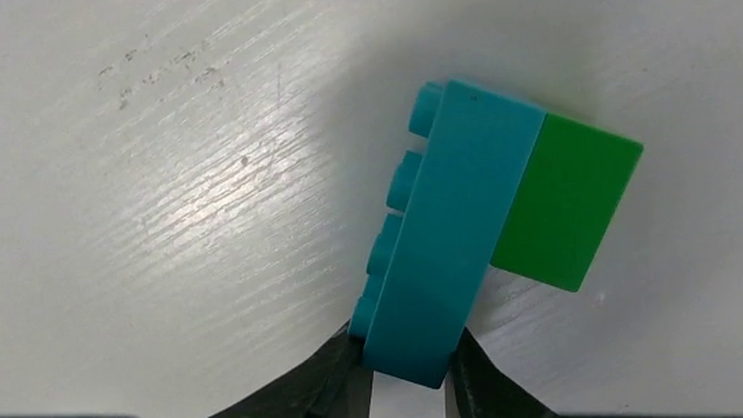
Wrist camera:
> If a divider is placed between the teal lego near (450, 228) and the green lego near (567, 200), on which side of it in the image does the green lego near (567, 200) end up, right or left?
right
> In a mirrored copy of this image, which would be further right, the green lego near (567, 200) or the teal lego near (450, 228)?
the teal lego
